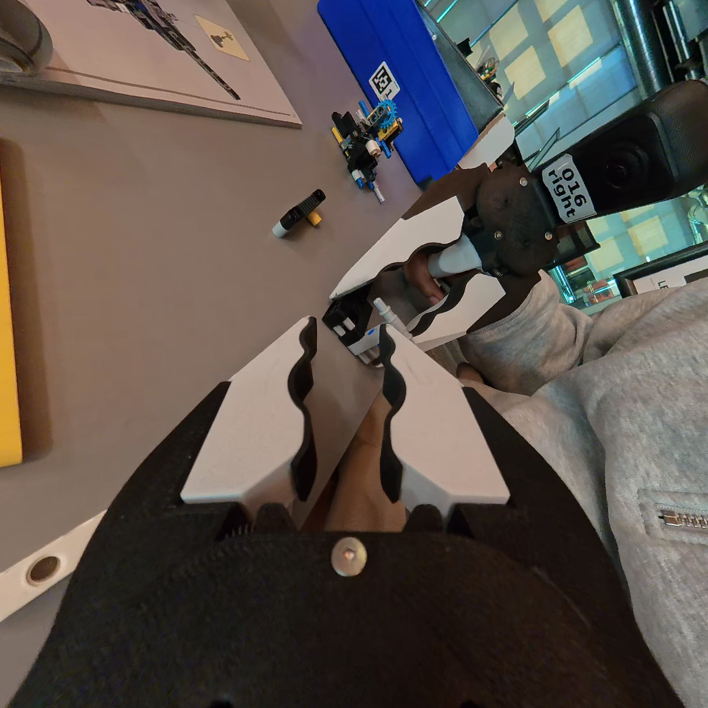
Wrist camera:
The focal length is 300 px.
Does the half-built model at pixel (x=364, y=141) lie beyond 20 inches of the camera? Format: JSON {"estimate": false}
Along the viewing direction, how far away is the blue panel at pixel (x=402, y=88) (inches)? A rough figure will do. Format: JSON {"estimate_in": 16}
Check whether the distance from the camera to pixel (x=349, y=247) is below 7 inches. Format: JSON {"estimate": false}
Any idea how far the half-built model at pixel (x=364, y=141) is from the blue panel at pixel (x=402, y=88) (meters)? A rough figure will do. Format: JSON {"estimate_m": 0.25}
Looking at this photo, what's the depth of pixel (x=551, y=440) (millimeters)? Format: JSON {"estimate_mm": 216}
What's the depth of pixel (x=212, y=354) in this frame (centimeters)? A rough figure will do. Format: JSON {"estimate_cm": 12}
